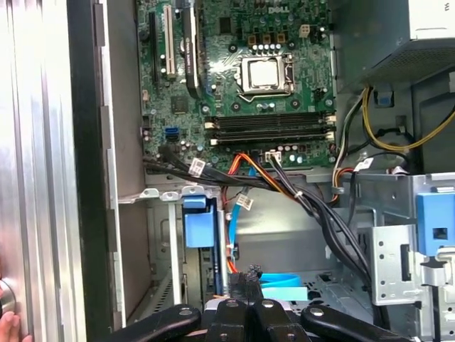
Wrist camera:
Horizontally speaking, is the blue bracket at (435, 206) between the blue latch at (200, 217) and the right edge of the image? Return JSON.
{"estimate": "yes"}
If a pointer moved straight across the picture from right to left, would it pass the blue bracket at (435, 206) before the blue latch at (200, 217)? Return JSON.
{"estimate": "yes"}
